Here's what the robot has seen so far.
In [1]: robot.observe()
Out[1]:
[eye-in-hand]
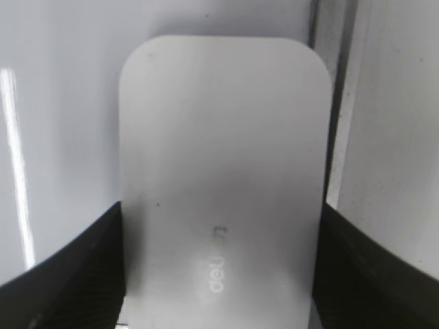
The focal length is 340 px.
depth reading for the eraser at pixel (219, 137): 99 mm
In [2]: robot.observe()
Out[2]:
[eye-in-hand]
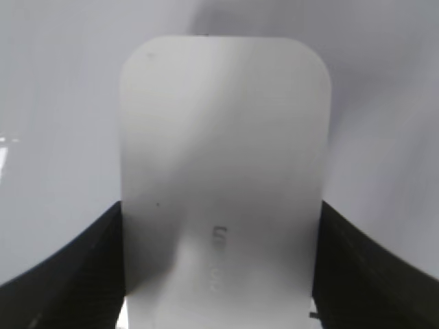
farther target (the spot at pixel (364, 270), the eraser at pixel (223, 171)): The eraser at pixel (223, 171)
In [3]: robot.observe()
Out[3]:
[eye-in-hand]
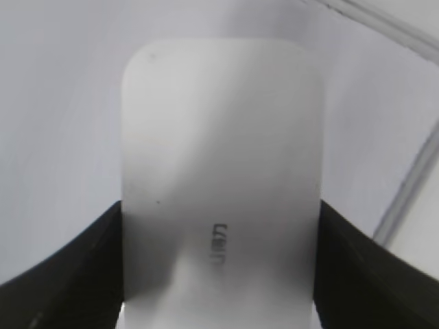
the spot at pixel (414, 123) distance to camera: 314 mm
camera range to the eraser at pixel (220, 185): 100 mm
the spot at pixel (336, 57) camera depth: 310 mm
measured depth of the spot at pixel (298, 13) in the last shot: 308 mm
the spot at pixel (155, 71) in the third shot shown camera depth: 97 mm
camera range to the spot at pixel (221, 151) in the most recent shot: 99 mm
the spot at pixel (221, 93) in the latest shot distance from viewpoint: 98 mm
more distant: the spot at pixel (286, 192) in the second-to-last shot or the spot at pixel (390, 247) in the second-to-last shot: The spot at pixel (390, 247) in the second-to-last shot
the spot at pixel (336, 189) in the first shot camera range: 140 mm
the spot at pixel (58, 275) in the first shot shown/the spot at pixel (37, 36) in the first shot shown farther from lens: The spot at pixel (37, 36) in the first shot shown
